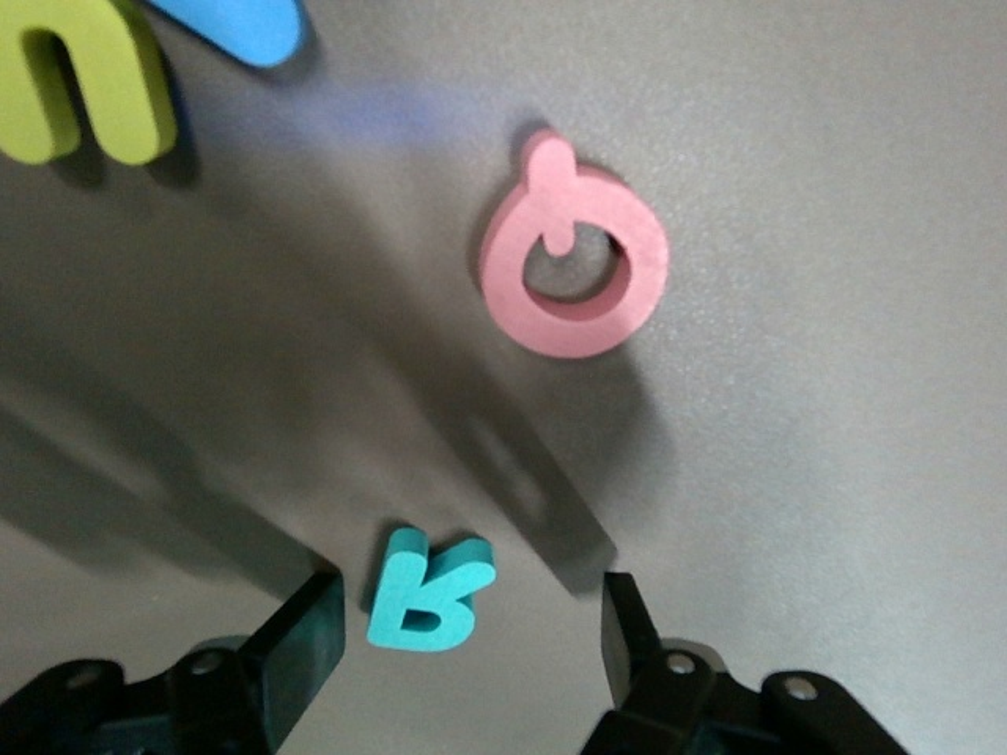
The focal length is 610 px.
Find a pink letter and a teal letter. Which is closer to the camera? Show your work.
Pink letter: pixel (575, 265), depth ≈ 11.2 cm
Teal letter: pixel (428, 592), depth ≈ 14.2 cm
Depths: 11.2 < 14.2
Closer: pink letter
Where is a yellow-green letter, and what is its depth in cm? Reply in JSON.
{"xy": [84, 87], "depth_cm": 8.4}
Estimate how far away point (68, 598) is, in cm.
14.2
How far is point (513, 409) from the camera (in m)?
0.13
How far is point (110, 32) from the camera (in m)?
0.08
